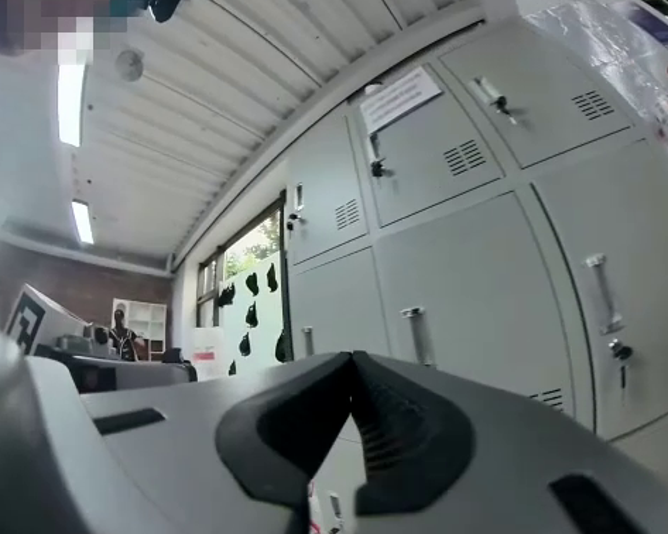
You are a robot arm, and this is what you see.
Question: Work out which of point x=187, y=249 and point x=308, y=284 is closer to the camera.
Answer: Point x=308, y=284 is nearer.

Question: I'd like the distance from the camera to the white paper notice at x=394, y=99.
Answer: Depth: 45 cm.

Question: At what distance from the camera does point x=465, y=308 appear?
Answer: 31 cm.

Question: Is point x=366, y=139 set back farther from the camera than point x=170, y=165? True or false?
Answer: False.

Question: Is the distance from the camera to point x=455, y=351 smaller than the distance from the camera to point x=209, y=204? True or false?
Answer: True.

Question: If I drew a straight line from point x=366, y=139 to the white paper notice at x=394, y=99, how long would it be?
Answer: I get 14 cm.

